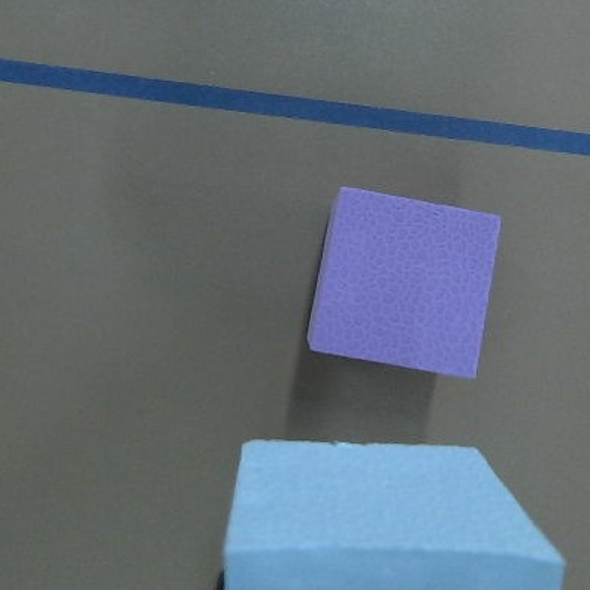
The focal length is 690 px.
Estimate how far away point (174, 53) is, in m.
0.312
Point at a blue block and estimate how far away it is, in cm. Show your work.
Pixel: (329, 516)
Edge pixels: (232, 515), (525, 515)
Size in pixels = 525 - 232 = 293 px
Actual size ≈ 5.2 cm
Distance from the camera = focal length * actual size / size in pixels = 690 * 5.2 / 293 = 12.2 cm
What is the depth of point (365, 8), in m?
0.317
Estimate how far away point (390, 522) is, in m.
0.119
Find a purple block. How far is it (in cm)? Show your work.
Pixel: (401, 299)
Edge pixels: (321, 267), (487, 298)
Size in pixels = sqrt((487 - 321)^2 + (298 - 267)^2) = 169 px
Actual size ≈ 6.1 cm
Distance from the camera = focal length * actual size / size in pixels = 690 * 6.1 / 169 = 24.9 cm
